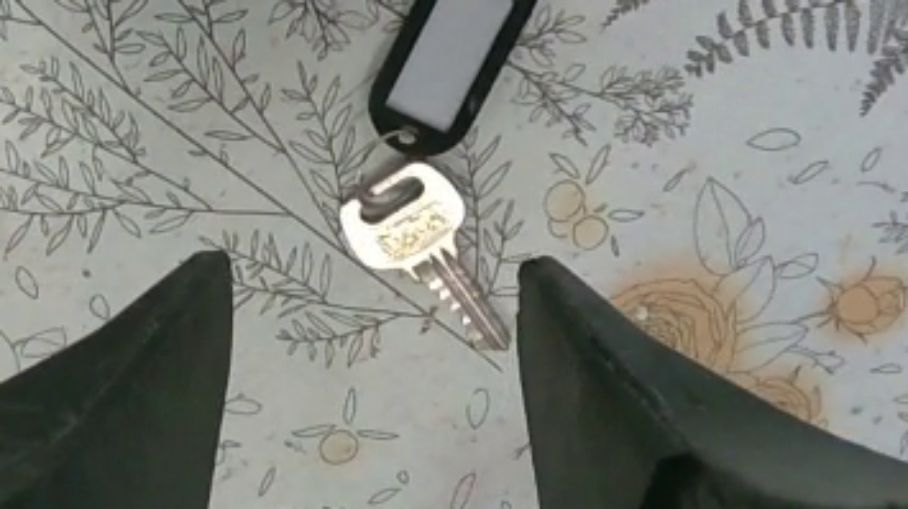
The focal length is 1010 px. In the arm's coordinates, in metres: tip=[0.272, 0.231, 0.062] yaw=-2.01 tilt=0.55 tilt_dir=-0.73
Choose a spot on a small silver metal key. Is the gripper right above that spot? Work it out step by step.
Small silver metal key: at (410, 239)
Where the gripper would land: (326, 149)
Gap right in the picture ~ 0.017 m
Gap up in the picture ~ -0.021 m
Picture right, in the arm's axes = (cos(yaw), sin(yaw)) = (cos(-2.01), sin(-2.01)) = (-0.425, -0.905)
Picture up, in the arm's axes = (-sin(yaw), cos(yaw)) = (0.905, -0.425)
Move = gap right * picture right + gap up * picture up = 0.017 * (-0.425, -0.905) + (-0.021) * (0.905, -0.425) = (-0.026, -0.006) m
New position = tip + move = (0.272, 0.231) + (-0.026, -0.006) = (0.246, 0.225) m
Distance to move = sqrt((-0.026)**2 + (-0.006)**2) = 0.027 m
Lined up (within 0.02 m)? 0.027 >= 0.02, so no
